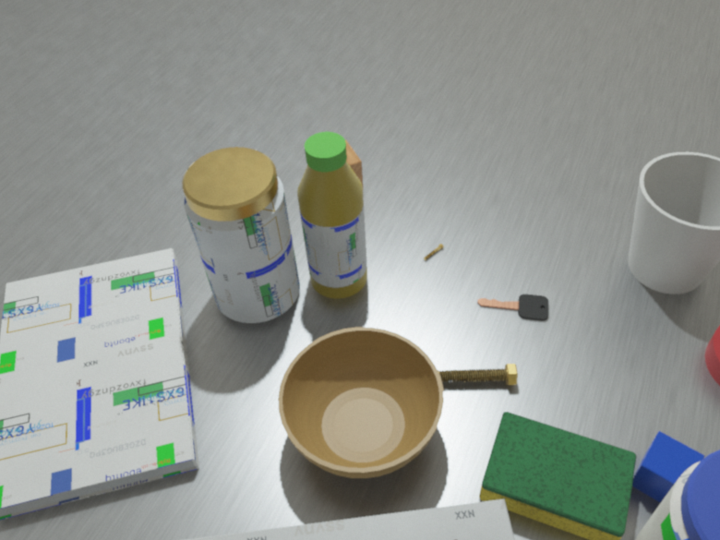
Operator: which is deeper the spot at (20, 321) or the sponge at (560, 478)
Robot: The spot at (20, 321)
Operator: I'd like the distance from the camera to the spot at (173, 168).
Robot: Roughly 702 millimetres
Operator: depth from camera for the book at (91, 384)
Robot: Roughly 513 millimetres
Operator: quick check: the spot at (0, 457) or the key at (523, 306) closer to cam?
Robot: The spot at (0, 457)
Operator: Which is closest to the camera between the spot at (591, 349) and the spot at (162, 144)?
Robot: The spot at (591, 349)
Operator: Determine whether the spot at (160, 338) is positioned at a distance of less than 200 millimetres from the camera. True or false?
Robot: False
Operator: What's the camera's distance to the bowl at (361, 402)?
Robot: Roughly 506 millimetres
